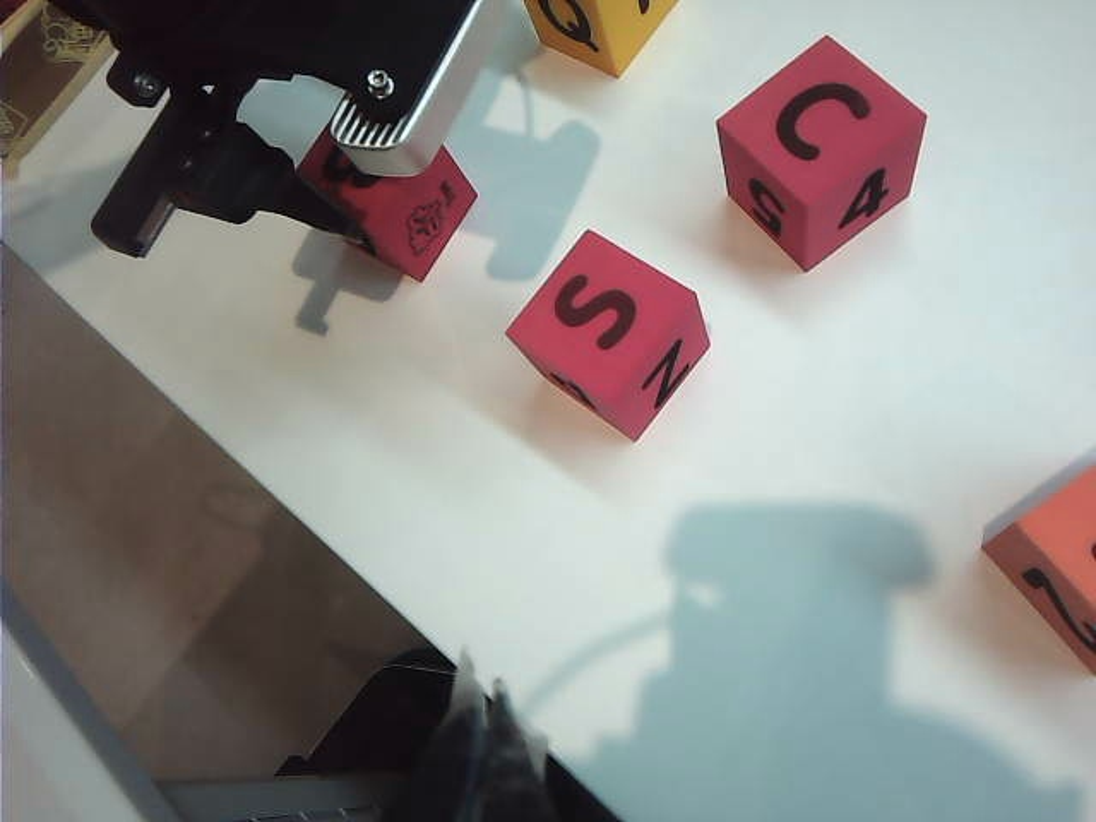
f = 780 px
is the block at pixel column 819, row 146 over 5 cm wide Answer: yes
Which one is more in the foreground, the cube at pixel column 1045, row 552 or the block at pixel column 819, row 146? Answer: the cube
